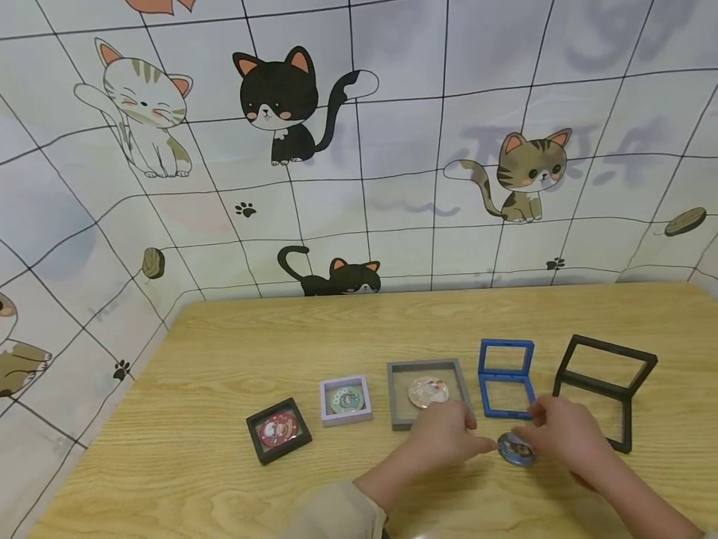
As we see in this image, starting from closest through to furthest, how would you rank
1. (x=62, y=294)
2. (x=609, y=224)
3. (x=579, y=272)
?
(x=62, y=294), (x=609, y=224), (x=579, y=272)

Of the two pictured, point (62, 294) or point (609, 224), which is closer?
point (62, 294)

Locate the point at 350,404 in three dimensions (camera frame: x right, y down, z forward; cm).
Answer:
(-1.2, 21.0, 49.7)

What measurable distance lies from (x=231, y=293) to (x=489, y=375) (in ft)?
1.721

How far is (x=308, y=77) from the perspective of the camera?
46.8 cm

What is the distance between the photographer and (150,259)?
2.042 ft

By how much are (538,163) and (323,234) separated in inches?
14.66

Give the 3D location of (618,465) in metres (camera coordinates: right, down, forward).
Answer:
(0.233, 0.195, 0.319)

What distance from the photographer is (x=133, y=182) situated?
0.552 m

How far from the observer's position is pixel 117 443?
492 mm

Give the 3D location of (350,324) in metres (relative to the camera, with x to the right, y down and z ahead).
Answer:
(-0.016, 0.112, 0.651)

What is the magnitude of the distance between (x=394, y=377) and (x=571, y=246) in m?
0.426

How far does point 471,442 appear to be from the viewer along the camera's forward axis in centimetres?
36.9

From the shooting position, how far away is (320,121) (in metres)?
0.516

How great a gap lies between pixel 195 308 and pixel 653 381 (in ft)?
2.593

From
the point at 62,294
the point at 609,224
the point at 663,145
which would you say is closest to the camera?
the point at 62,294

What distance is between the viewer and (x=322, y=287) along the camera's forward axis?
735mm

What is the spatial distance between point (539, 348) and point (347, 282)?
0.367 meters

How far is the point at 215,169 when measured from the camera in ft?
1.789

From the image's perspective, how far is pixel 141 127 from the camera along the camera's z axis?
0.498 metres

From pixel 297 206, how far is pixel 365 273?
0.667 feet

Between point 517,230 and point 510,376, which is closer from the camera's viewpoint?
point 510,376

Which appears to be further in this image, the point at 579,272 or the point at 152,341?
the point at 579,272
